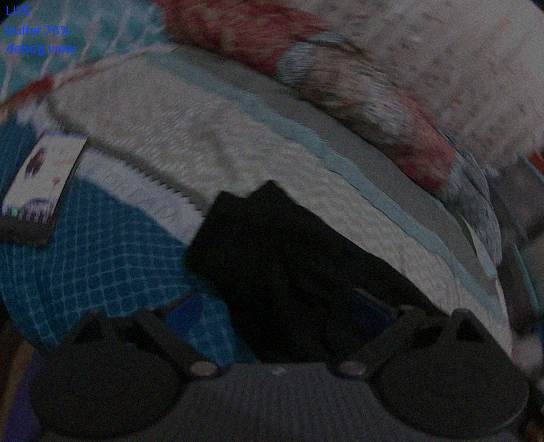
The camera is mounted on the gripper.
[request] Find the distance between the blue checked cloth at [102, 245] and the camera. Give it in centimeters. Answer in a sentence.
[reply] That's 17.6 cm.
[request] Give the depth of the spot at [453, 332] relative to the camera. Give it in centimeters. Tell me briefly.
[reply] About 6.9 cm from the camera.
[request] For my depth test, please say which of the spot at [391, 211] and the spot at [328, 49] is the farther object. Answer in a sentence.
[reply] The spot at [328, 49] is the more distant one.
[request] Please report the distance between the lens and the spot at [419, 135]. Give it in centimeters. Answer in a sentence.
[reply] I'd say 65.6 cm.
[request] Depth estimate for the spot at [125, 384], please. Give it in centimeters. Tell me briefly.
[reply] Roughly 4.8 cm from the viewpoint.
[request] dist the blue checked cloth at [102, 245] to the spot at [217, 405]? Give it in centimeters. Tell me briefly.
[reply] Roughly 18.8 cm in a straight line.
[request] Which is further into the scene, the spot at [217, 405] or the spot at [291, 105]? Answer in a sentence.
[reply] That would be the spot at [291, 105].
